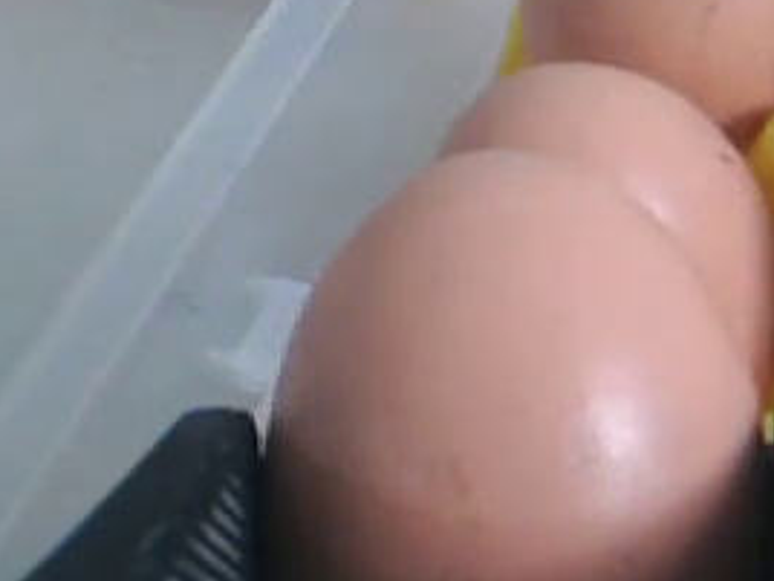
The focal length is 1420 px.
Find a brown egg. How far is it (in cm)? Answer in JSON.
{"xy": [515, 449], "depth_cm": 9.9}
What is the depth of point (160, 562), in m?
0.091
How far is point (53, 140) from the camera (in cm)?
26.8
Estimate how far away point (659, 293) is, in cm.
10.9
